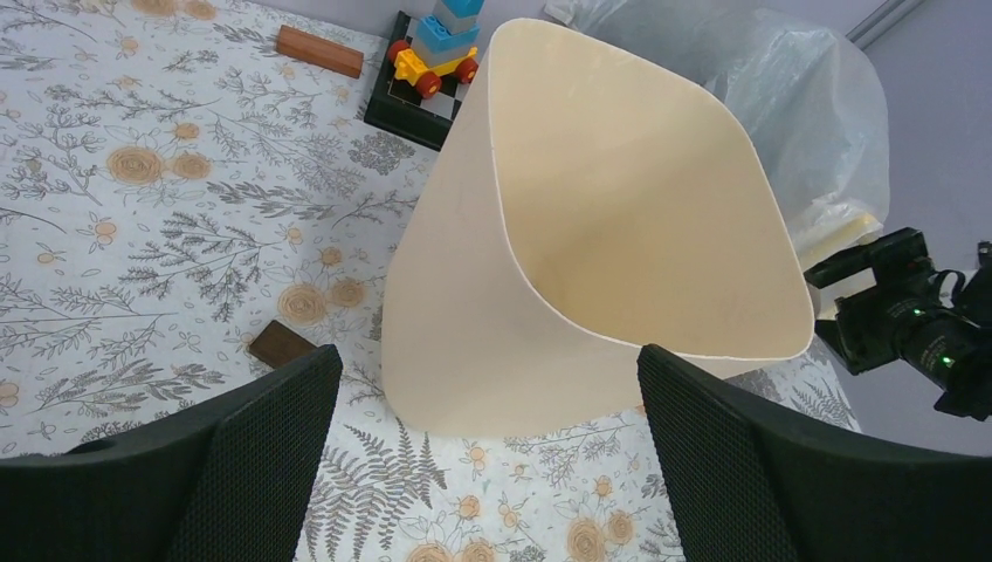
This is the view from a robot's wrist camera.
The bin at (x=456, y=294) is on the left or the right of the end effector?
left
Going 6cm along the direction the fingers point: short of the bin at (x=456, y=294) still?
yes
